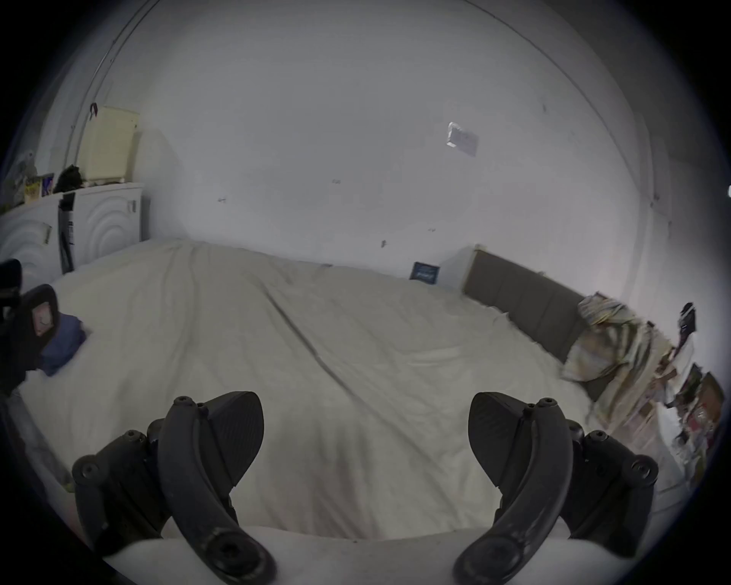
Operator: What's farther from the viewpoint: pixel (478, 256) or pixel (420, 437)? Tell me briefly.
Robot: Looks like pixel (478, 256).
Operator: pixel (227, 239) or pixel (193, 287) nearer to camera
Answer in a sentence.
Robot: That's pixel (193, 287).
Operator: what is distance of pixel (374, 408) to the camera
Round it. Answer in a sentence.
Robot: It's roughly 14 in from the lens.
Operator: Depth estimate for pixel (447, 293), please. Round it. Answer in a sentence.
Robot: I'd estimate 45 in.
